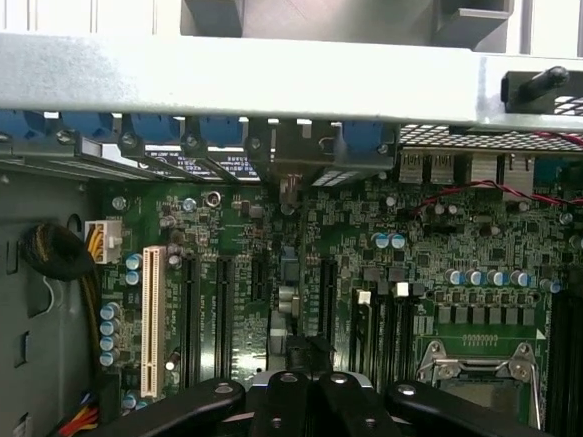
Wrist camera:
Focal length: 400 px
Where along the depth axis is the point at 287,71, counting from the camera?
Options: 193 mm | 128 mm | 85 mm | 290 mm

85 mm

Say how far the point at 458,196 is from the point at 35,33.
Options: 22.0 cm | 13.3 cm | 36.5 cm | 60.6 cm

22.0 cm

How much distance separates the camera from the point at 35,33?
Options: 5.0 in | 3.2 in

3.2 in

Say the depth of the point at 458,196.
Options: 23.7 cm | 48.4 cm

23.7 cm

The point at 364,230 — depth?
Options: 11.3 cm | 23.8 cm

23.8 cm

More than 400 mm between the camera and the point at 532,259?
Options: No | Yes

No

